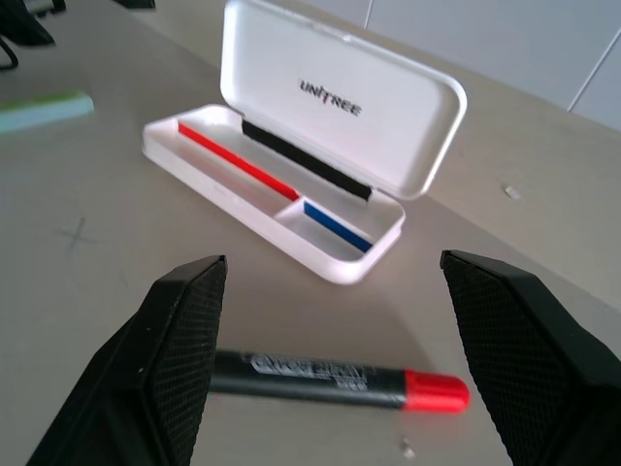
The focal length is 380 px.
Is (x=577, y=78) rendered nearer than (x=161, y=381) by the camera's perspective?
No

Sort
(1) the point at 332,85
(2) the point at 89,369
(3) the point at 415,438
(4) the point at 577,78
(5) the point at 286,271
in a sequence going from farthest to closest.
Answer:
(4) the point at 577,78 > (1) the point at 332,85 > (5) the point at 286,271 > (3) the point at 415,438 > (2) the point at 89,369

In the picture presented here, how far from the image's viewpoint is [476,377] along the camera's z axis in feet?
0.27

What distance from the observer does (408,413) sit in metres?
0.18

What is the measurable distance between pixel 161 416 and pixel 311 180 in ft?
0.84

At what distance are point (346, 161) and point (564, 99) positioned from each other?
0.43 meters

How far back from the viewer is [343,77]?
0.27 m

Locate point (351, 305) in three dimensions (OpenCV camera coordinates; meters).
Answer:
(0.027, 0.042, 0.224)

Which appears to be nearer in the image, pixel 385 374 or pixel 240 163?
pixel 385 374

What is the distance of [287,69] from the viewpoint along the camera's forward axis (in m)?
0.29

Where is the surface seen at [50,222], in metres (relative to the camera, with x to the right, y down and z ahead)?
(-0.155, -0.006, 0.231)

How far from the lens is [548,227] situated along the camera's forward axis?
30.9cm

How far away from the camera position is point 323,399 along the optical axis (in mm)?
175

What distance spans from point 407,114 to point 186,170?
0.16 m

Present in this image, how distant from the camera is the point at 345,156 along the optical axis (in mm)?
300

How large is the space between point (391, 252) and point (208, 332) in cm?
19.4

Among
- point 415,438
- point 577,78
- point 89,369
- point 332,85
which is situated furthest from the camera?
point 577,78

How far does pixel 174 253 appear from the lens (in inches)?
9.05

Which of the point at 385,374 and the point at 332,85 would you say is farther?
the point at 332,85

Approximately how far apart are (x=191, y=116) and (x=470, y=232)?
0.24 meters

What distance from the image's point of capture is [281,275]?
0.23 m

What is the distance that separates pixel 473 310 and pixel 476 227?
0.23 metres

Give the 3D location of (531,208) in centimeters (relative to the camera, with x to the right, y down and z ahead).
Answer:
(19.6, -2.2, 32.7)
